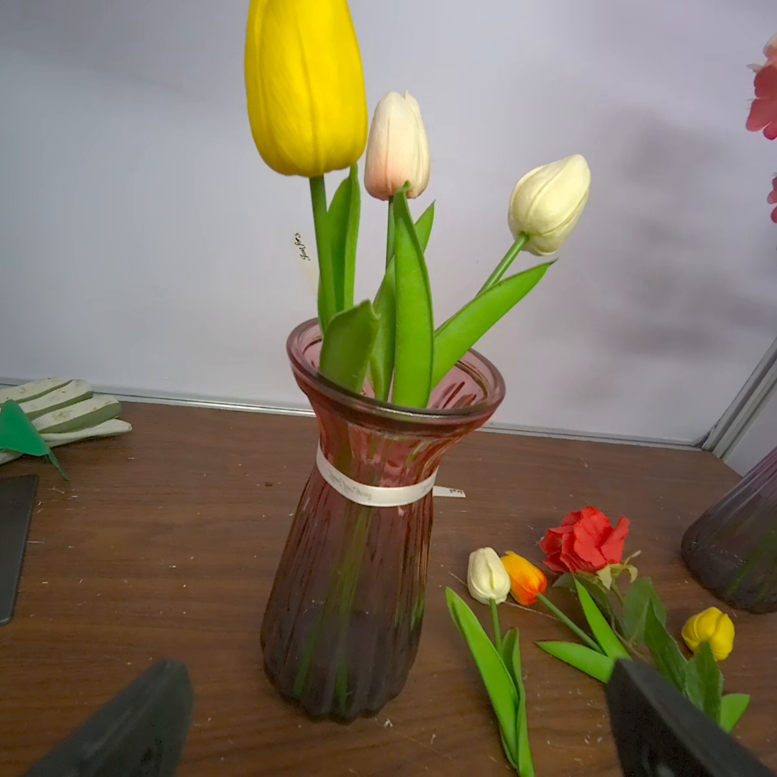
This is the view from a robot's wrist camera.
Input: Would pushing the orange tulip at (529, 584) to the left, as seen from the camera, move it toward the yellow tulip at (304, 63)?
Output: yes
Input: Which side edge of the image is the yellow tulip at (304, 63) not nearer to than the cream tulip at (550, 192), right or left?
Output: right
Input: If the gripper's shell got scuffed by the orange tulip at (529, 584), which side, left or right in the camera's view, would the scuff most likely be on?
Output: right
